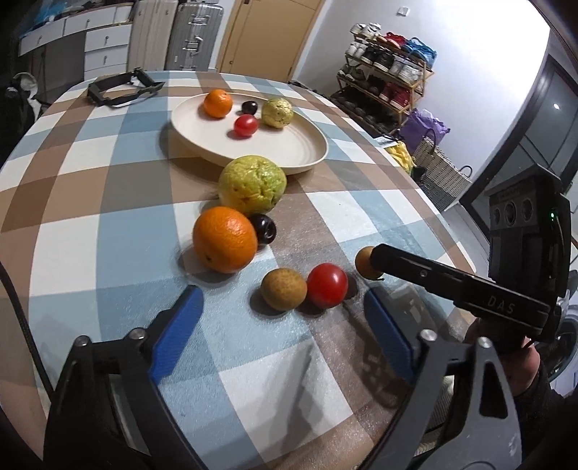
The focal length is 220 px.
Operator: What distance is there between the spot at pixel x=426, y=100 and the spot at pixel x=169, y=229, in mm?
Robot: Straight-line distance, the spot at pixel x=426, y=100 to the spot at pixel x=169, y=229: 2225 millimetres.
Operator: What's the depth of the spot at pixel x=274, y=306 in this frame, in mm?
Robot: The depth of the spot at pixel x=274, y=306 is 152 millimetres.
Operator: quick q: the spot at pixel x=169, y=229 under 300 millimetres from the cam?
Robot: yes
Operator: How far is the spot at pixel x=197, y=96 from me, looking through this camera, in mm?
Robot: The range from the camera to the spot at pixel x=197, y=96 is 295 millimetres.
Operator: Of the spot at pixel x=200, y=377 and the spot at pixel x=103, y=261, which sits deeper in the scene?
Robot: Between the spot at pixel x=200, y=377 and the spot at pixel x=103, y=261, the greater distance from the camera belongs to the spot at pixel x=103, y=261.
Operator: What's the straight distance from the spot at pixel x=274, y=306 over to the spot at pixel x=379, y=269, in mm?
Robot: The spot at pixel x=379, y=269 lies at a distance from the spot at pixel x=274, y=306 of about 95 millimetres.
Operator: Identify the one closer to the camera: the spot at pixel x=379, y=269 or the spot at pixel x=426, y=100.
Robot: Checking the spot at pixel x=379, y=269 against the spot at pixel x=426, y=100, the one with less depth is the spot at pixel x=379, y=269.
Operator: How distant is the spot at pixel x=200, y=377 from the spot at pixel x=197, y=96, in mm?
Robot: Measured in 3D, the distance from the spot at pixel x=197, y=96 to the spot at pixel x=200, y=377 is 368 millimetres.
